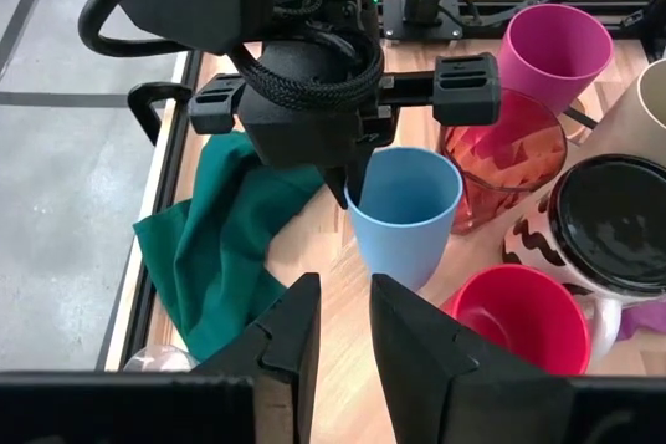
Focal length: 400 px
Q1. Does dragging the tan wooden cup at (652, 127) rightward take it away from the middle of the image?
A1. Yes.

Q2. If I stand where the camera is, which way do I move my hand to go from the red cup at (512, 302) to the blue cup at (404, 213), right or left?
A2. Left.

Q3. In a swap of the red cup at (512, 302) and the blue cup at (404, 213), is the blue cup at (404, 213)'s trip across the image toward the right or left?
A3. Right.

